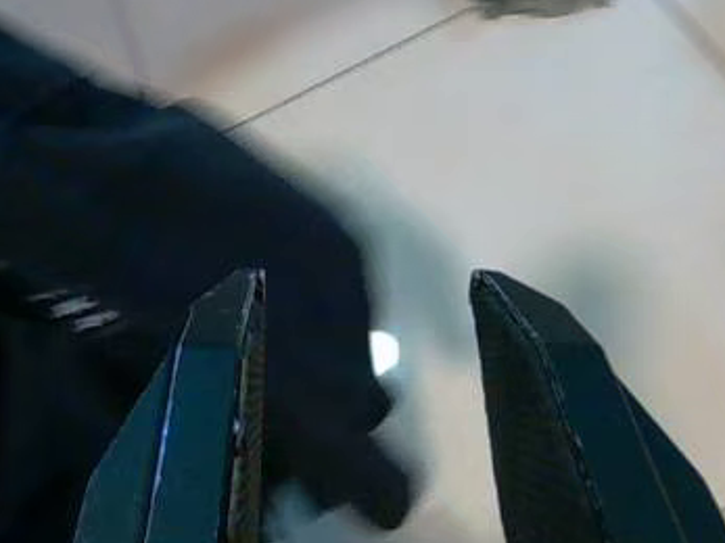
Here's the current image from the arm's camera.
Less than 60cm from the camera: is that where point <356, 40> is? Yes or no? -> no
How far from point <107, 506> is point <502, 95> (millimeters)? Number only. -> 887
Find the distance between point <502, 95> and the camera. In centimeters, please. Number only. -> 92.0
